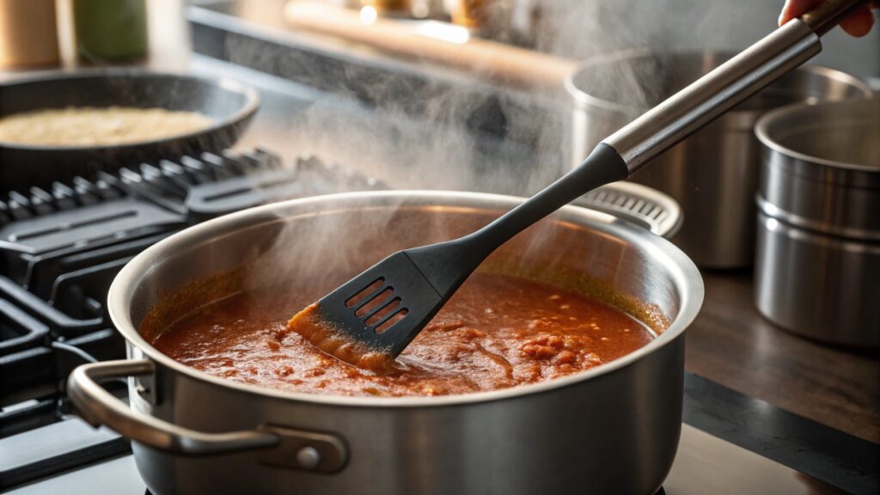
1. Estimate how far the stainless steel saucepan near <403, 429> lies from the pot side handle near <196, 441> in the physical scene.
85 millimeters.
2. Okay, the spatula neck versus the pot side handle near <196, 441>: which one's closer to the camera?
The pot side handle.
